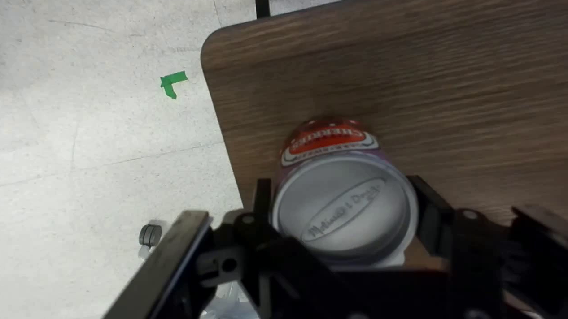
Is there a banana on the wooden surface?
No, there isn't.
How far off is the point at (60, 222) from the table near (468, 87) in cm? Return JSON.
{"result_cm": 130.5}
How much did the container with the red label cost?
The photo can't show that.
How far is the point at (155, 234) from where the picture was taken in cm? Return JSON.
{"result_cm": 109.7}
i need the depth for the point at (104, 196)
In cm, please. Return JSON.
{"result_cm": 106.1}
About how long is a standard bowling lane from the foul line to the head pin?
About 18 metres (60 feet).
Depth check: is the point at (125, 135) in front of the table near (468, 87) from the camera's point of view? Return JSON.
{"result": false}
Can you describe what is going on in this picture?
A black gripper is holding a container with a round pale lid and a red label, seen from above. Below it is a dark brown wood-grain surface with a rounded corner. To the left is a pale, scuffed floor with a small piece of green tape on it.
